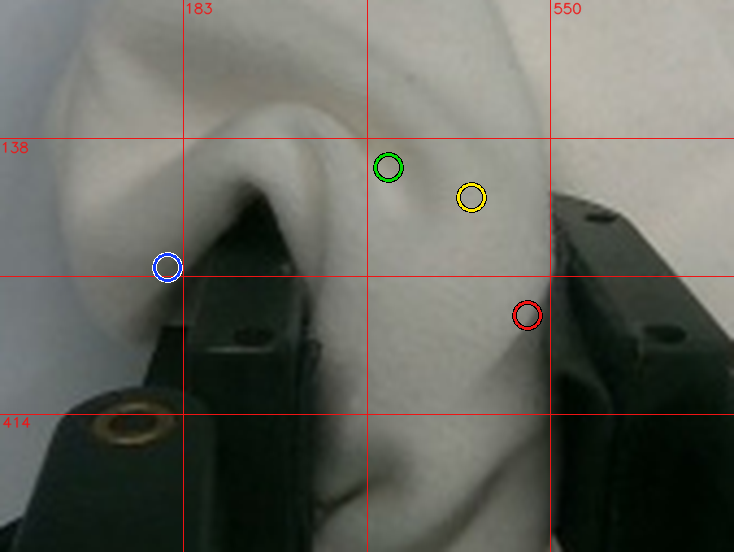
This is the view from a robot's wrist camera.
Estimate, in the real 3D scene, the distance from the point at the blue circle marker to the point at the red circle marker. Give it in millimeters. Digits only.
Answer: 33
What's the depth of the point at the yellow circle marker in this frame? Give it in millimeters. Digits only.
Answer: 81
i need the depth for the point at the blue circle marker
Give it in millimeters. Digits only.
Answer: 85
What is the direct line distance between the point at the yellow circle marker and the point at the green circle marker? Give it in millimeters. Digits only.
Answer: 8
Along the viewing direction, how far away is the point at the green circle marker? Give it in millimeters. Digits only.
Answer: 82
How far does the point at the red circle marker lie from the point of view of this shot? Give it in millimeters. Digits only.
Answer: 83
